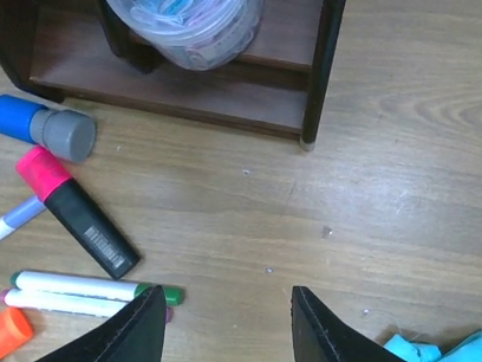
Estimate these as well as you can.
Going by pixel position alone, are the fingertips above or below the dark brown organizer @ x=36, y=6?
below

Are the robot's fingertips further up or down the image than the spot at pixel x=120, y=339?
up

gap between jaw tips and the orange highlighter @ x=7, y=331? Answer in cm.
24.1 centimeters

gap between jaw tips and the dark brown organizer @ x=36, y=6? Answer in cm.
22.9 centimeters

